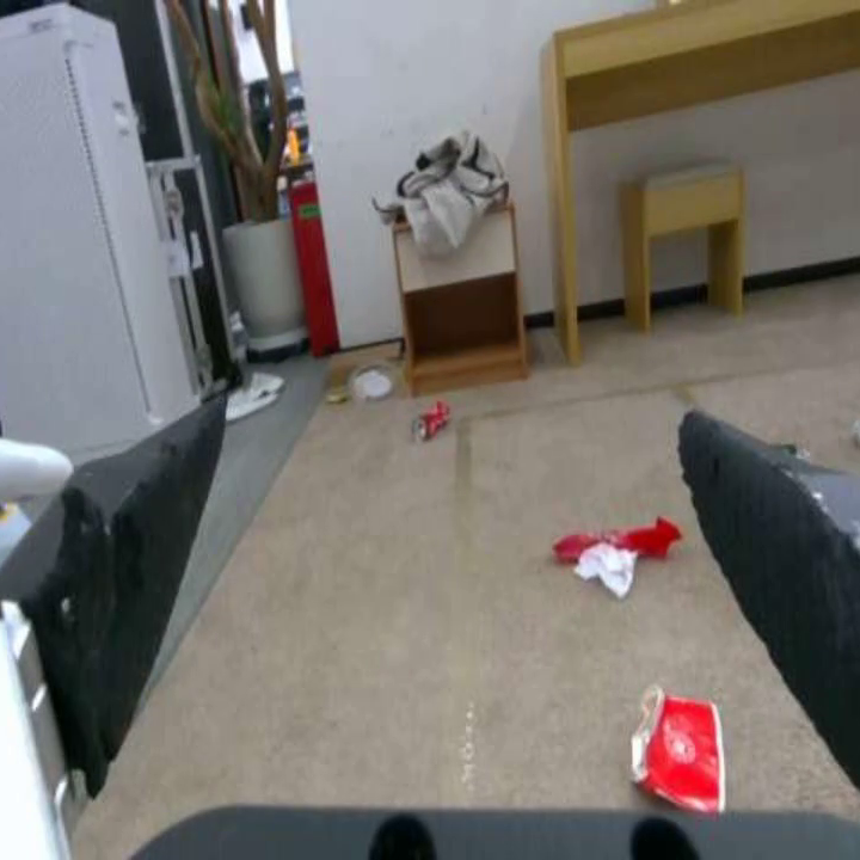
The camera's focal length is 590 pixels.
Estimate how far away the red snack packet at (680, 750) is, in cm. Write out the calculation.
Actual size ≈ 10.8 cm
Edges: (631, 750), (723, 750)
Apparent size = 723 - 631 = 92 px
Distance from the camera = focal length × actual size / apparent size = 590 × 10.8 / 92 = 69.3 cm
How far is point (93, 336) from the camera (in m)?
1.735
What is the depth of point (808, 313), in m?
1.938
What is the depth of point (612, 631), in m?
0.927
